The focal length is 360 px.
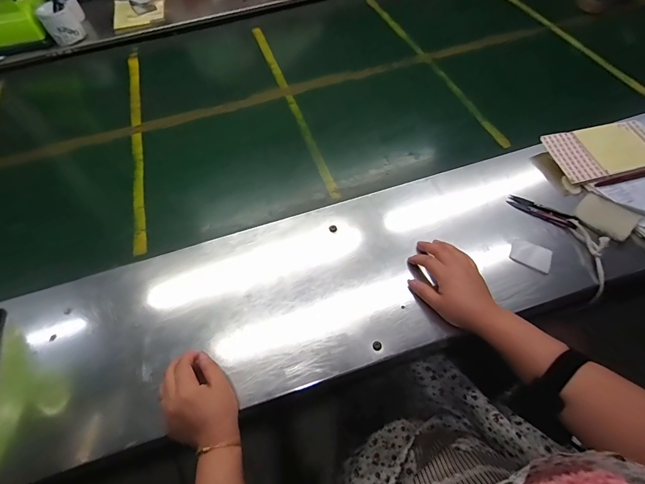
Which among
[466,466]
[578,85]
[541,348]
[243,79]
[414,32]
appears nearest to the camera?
[541,348]

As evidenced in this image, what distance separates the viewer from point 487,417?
0.511 meters

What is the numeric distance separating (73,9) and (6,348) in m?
0.896

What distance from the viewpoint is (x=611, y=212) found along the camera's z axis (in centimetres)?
55.1

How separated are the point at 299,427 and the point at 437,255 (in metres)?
0.740

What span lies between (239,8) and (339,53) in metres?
0.378

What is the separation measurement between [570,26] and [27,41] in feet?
4.951

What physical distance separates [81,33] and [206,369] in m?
1.033

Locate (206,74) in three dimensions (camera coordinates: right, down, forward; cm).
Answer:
(-47.9, -69.0, 148.4)

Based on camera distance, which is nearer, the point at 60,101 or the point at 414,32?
the point at 60,101

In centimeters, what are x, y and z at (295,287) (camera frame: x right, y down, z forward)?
(-3.9, 6.7, 52.3)

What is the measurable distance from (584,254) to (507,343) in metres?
0.222

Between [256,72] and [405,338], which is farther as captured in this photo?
[256,72]

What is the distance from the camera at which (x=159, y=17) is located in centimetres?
101.6

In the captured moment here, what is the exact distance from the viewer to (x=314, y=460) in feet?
3.116

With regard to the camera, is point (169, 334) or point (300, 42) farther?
point (300, 42)

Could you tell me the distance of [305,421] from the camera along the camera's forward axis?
1.016 metres

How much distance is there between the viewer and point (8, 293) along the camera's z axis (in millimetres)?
722

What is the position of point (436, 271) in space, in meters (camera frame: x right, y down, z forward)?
(0.154, 0.040, 0.484)

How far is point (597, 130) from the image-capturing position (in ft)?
2.175

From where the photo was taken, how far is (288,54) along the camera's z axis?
140.9cm

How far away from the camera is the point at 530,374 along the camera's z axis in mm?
399

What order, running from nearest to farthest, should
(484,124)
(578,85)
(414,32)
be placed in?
(484,124), (578,85), (414,32)
